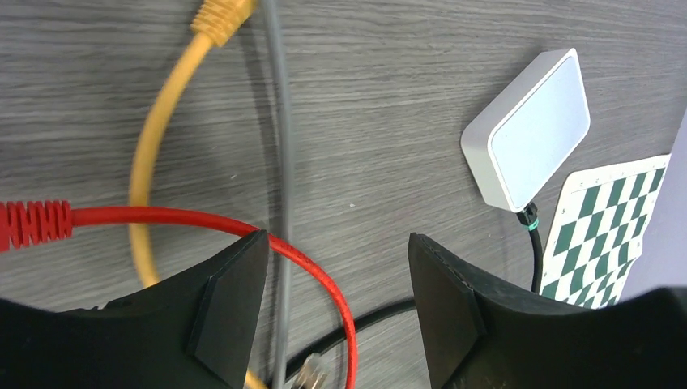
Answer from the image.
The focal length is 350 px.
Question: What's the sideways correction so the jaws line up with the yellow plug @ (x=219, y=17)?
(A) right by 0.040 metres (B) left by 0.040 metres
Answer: (B) left by 0.040 metres

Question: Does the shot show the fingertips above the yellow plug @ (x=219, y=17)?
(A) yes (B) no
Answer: (B) no

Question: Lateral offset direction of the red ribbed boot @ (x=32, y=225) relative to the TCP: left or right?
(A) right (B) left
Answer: (B) left

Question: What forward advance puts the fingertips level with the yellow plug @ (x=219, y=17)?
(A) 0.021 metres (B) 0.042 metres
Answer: (B) 0.042 metres

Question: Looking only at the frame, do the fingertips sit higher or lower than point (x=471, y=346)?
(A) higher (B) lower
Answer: (A) higher

